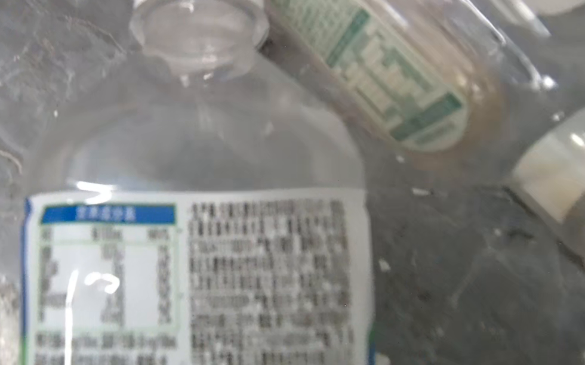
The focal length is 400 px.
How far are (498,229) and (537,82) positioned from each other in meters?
0.057

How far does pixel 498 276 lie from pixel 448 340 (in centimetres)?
2.5

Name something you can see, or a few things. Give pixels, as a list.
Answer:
- white printed label (192, 330)

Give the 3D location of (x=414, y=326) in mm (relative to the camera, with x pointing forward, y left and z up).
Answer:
(134, -36, -42)

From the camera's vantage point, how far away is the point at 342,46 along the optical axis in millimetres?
110

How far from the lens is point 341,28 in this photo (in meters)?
0.106

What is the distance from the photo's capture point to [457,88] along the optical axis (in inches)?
4.00

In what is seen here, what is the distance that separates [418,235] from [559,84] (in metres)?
0.055

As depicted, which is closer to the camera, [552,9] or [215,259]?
[215,259]

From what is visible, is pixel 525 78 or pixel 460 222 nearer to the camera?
pixel 525 78

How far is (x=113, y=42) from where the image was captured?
0.130m

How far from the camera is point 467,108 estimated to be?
105 mm

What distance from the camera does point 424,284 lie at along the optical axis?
0.137m

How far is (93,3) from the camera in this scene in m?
0.131

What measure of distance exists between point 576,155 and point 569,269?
0.056 metres

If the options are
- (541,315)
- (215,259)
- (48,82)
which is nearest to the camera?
(215,259)

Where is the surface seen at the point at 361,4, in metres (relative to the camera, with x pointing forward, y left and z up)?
(0.097, -0.014, 0.038)

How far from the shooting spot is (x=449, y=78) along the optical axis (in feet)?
0.330
